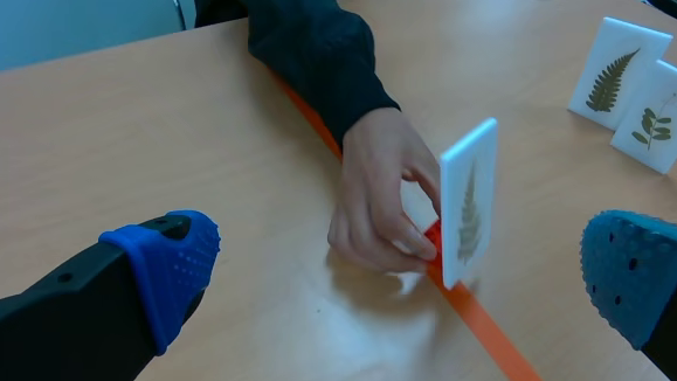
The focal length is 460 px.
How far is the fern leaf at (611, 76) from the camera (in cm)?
45.2
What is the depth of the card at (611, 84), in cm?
45.1
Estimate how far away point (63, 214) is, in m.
0.390
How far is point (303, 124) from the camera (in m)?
0.475
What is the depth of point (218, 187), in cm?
41.6
